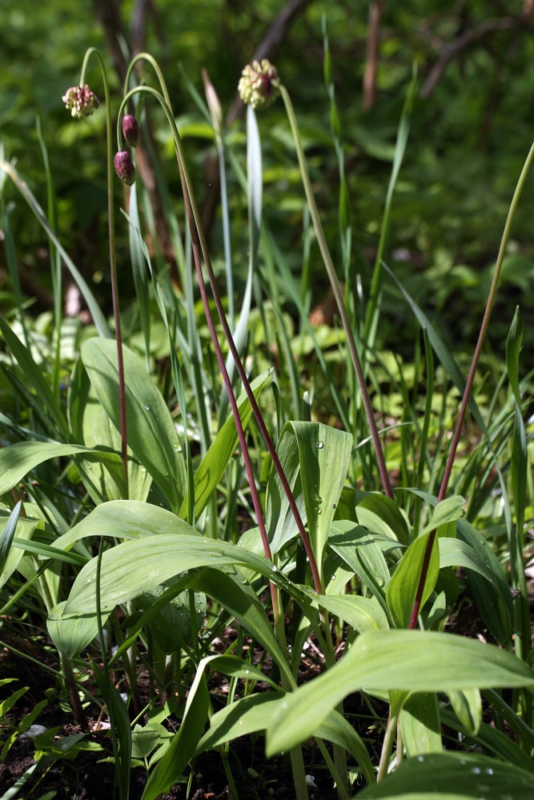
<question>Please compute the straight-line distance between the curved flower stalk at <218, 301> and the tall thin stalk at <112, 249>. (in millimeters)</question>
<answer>97</answer>
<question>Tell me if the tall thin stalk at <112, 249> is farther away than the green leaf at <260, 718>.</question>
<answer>Yep.</answer>
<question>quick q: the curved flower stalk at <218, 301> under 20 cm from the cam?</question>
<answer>Nope.</answer>
